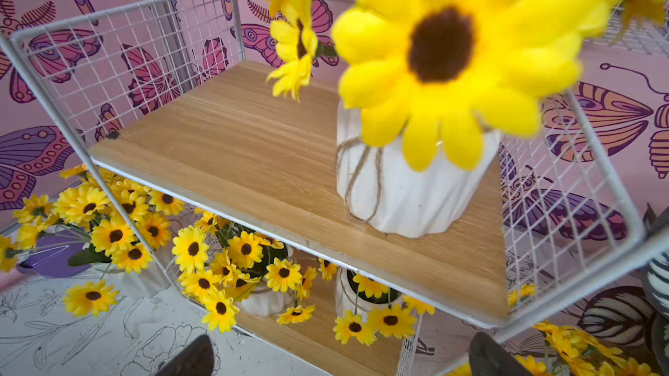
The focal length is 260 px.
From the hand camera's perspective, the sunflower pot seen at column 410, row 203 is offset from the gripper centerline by 2.7 cm up.
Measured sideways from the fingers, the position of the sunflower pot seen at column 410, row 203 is 3.5 cm to the right.
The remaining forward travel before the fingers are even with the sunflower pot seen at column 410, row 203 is 5.8 cm.
